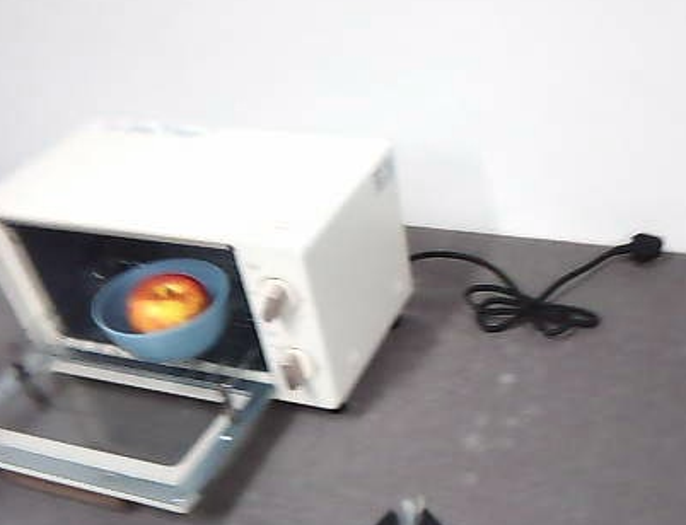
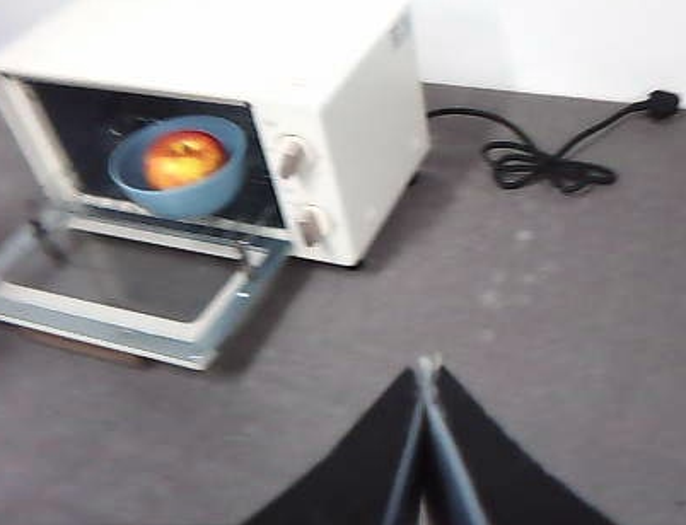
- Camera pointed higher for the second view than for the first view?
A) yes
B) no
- B)
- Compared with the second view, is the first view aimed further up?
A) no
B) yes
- B)
